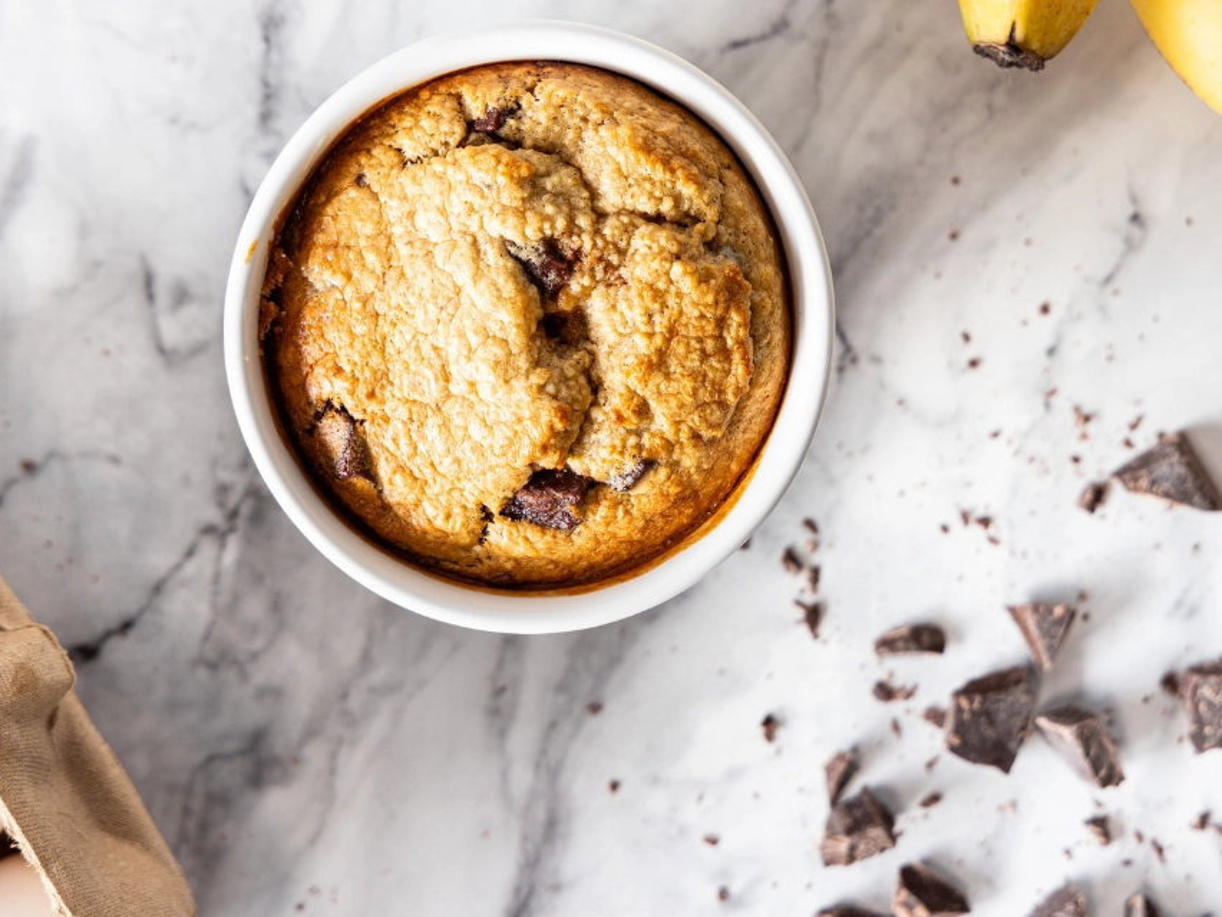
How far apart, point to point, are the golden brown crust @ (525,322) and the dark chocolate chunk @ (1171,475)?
roughly 14.6 centimeters
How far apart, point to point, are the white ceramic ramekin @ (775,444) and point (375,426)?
roughly 6.8 centimeters
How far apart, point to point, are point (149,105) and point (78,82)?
roughly 1.4 centimeters
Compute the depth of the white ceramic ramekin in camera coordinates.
roughly 25.7 centimeters
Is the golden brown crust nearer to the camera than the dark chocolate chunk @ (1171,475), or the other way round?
the golden brown crust
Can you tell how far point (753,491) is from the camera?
roughly 25.6 centimeters
